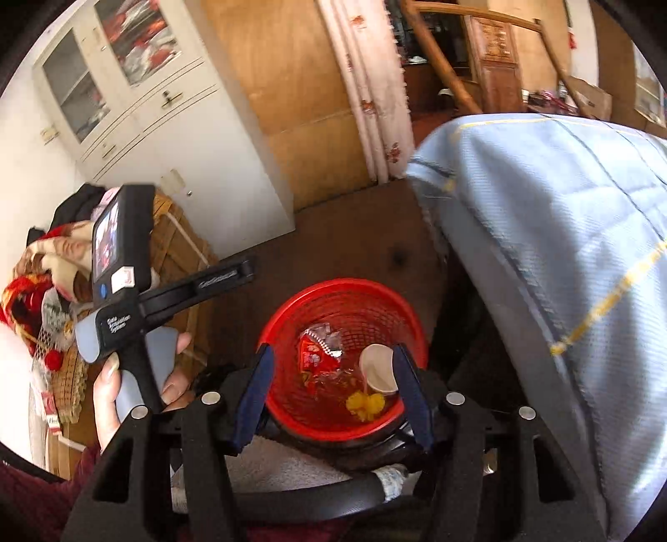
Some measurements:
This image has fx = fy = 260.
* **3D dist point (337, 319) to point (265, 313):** 0.739m.
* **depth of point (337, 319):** 0.384m.
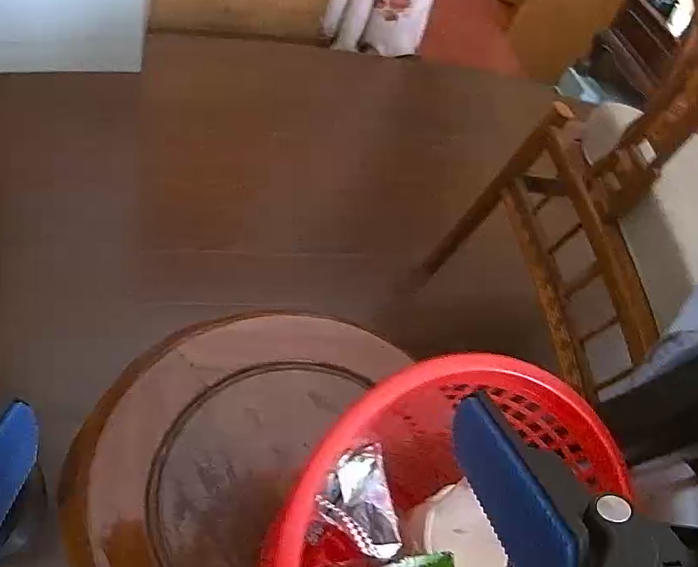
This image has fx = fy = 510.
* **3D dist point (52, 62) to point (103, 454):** 0.962m.
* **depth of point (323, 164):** 1.065m.
